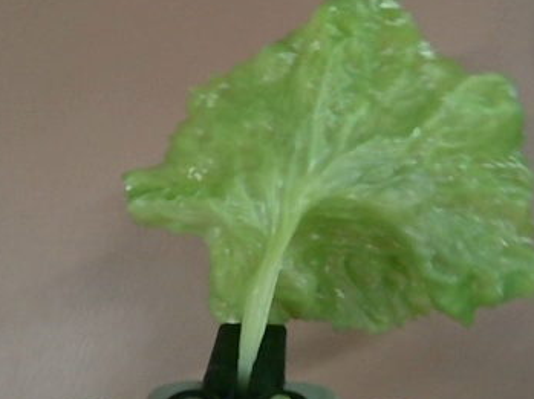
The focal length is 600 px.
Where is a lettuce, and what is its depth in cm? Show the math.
Position in the image: (352, 181)
Opposite edges: (211, 291), (514, 90)
Apparent size = √((514 − 211)² + (291 − 90)²) = 364 px
Actual size ≈ 11.5 cm
Depth = focal length × actual size ÷ apparent size = 600 × 11.5 ÷ 364 = 19.0 cm
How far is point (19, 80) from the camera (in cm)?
29.1
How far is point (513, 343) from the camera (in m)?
0.256
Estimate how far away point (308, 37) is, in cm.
18.7
